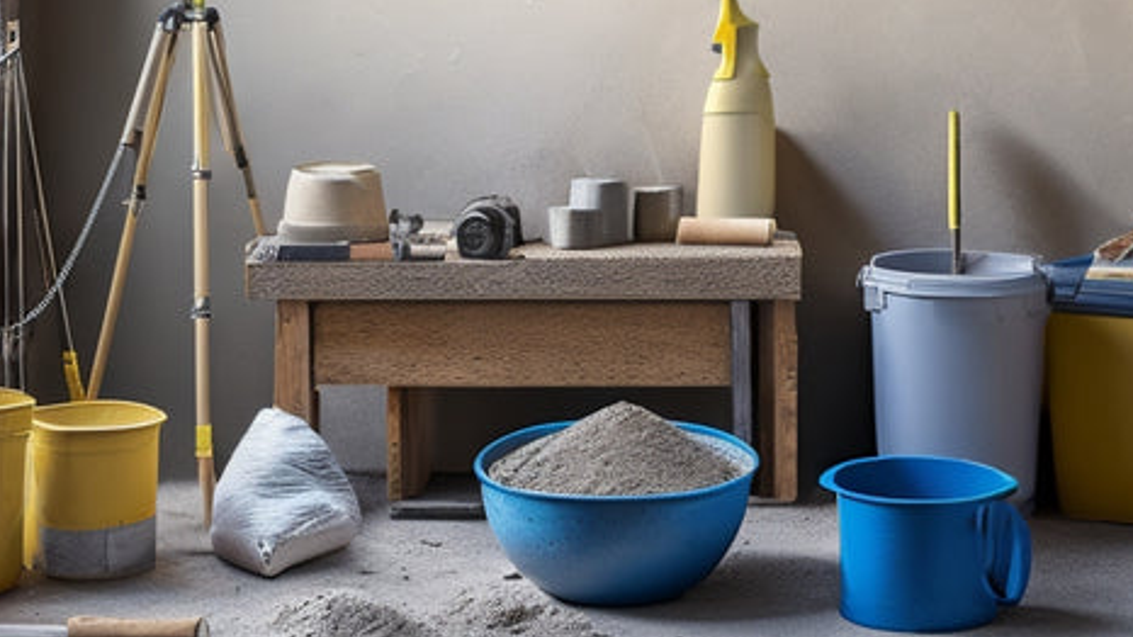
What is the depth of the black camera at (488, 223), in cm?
434.8
